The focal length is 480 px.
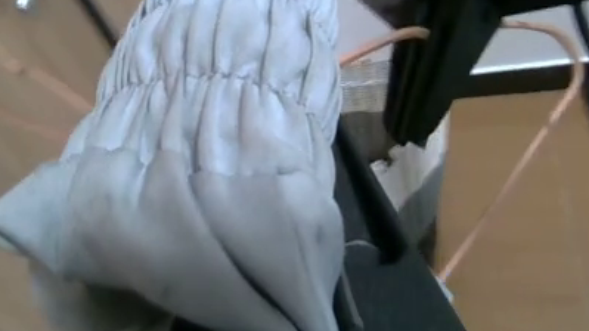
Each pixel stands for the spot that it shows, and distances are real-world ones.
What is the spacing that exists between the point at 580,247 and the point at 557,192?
0.523 feet

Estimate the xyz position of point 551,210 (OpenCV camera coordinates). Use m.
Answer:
(0.611, 0.106, 1.207)

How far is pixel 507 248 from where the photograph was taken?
3.819 ft

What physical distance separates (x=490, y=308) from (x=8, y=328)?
3.051 feet

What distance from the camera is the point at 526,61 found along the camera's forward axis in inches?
57.28

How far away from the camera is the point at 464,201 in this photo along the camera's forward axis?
1281 millimetres

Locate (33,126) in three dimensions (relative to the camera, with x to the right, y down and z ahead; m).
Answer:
(-0.365, -0.054, 0.634)

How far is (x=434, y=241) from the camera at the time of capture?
1168 mm

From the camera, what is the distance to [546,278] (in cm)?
109.3

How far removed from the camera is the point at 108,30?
2.522ft

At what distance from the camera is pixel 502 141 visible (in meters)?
1.390

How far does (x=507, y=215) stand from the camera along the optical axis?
123.2 cm

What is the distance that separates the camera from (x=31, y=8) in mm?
633

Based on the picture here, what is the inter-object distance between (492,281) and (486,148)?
1.366ft

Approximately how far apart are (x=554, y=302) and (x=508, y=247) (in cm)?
15.1

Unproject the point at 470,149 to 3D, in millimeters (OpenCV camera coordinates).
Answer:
(490, -46, 1396)
